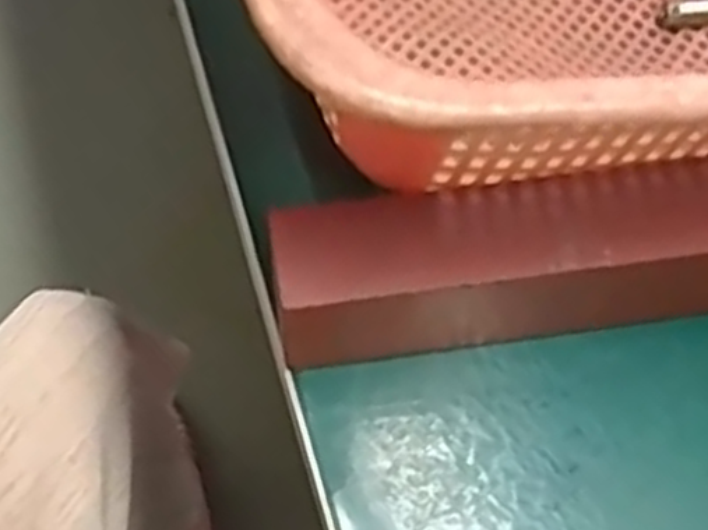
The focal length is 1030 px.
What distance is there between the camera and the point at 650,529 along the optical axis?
0.811ft

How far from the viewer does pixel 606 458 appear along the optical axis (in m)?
0.256

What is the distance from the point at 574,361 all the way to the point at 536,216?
0.045 meters

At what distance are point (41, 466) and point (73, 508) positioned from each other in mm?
28

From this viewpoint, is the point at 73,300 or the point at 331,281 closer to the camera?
the point at 331,281

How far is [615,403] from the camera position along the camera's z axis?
26.3 cm

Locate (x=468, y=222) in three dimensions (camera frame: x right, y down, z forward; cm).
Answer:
(2.6, -0.9, 24.2)

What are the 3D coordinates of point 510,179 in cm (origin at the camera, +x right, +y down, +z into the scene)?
(3.7, -2.0, 24.8)

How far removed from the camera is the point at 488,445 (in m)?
0.258

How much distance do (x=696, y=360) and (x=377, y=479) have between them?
0.293 ft

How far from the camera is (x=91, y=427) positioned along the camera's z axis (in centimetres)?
56.2

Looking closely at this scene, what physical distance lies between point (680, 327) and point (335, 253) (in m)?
0.099

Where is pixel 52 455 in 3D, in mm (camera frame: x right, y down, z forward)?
(-160, 101, 537)

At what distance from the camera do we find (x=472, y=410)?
0.262 metres

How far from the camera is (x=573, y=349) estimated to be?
26.9 centimetres

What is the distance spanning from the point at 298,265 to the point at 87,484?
0.351 metres

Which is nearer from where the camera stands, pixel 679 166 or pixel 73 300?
pixel 679 166

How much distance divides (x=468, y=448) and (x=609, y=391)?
0.130 feet

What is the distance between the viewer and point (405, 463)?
25.4cm

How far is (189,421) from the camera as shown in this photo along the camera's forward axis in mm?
1076
